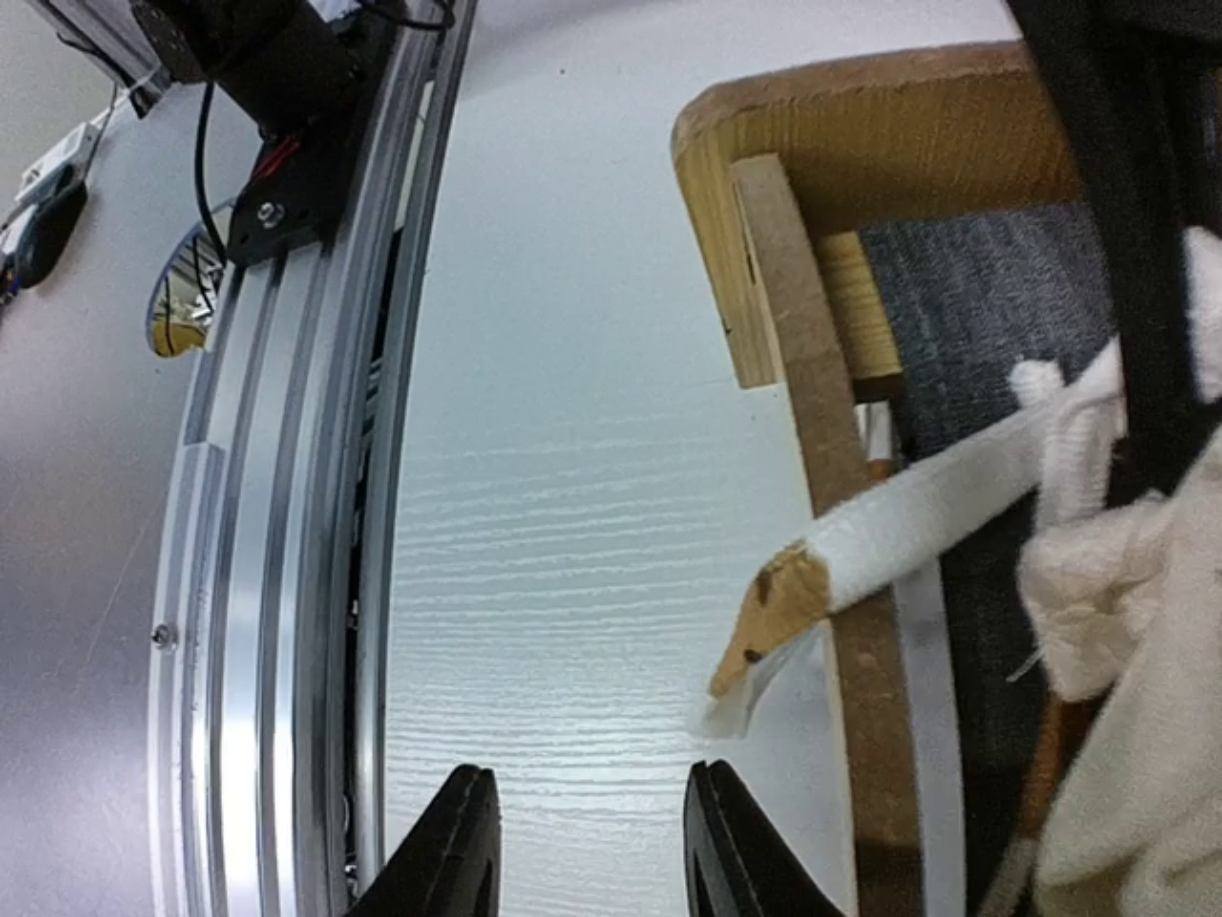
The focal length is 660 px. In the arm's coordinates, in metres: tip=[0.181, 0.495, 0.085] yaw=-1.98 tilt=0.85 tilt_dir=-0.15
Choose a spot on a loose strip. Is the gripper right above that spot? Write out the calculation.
Loose strip: pixel (898, 524)
Spot straight below the gripper: (685, 746)
Offset right in the image ≈ 0.047 m
Offset up in the image ≈ 0.035 m
Image right, in the arm's axes = (cos(yaw), sin(yaw)) = (cos(-1.98), sin(-1.98)) = (-0.398, -0.917)
Image up, in the arm's axes = (-sin(yaw), cos(yaw)) = (0.917, -0.398)
Move = offset right × image right + offset up × image up = 0.047 × (-0.398, -0.917) + 0.035 × (0.917, -0.398) = (0.013, -0.057) m
Goal = tip + move = (0.181, 0.495) + (0.013, -0.057) = (0.194, 0.438) m
Distance to move = √(0.013² + (-0.057)²) = 0.058 m
Lined up (within 0.02 m)? 0.058 ≥ 0.02, so no
